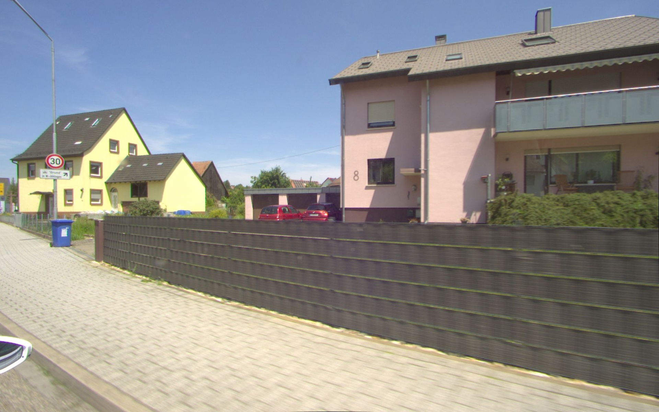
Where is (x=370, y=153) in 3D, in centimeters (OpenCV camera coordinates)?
(213, -296, 1762)

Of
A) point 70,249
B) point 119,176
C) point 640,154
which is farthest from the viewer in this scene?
point 119,176

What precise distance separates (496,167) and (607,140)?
414cm

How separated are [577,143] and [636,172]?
2.26 metres

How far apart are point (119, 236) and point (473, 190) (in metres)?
13.0

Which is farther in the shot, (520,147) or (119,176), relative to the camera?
(119,176)

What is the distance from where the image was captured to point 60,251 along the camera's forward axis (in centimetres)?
1188

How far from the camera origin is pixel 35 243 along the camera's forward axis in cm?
1481

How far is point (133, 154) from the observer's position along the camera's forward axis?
130 feet

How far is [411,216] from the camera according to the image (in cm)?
1688

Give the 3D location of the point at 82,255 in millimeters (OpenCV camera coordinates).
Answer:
(-7833, 1315, 10651)

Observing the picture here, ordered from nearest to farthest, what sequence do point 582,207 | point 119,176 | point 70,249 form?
point 582,207
point 70,249
point 119,176

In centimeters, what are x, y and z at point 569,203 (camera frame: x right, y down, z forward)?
(814, -28, 1143)

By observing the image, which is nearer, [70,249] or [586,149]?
[70,249]

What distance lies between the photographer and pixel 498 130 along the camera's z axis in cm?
1331

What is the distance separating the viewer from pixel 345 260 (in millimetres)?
3985

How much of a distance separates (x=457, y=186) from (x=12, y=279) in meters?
14.6

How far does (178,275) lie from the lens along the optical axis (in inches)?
247

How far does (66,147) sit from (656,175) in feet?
156

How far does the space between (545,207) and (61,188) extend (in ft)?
139

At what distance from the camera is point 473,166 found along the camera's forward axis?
1447 centimetres

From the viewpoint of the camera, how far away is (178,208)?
36.1 metres

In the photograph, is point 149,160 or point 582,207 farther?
point 149,160
